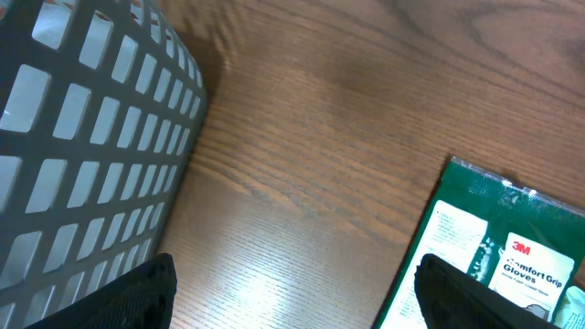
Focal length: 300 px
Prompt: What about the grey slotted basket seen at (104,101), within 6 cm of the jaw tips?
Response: No

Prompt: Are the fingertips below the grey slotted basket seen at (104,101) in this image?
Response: Yes

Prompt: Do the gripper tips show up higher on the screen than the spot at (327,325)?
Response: Yes

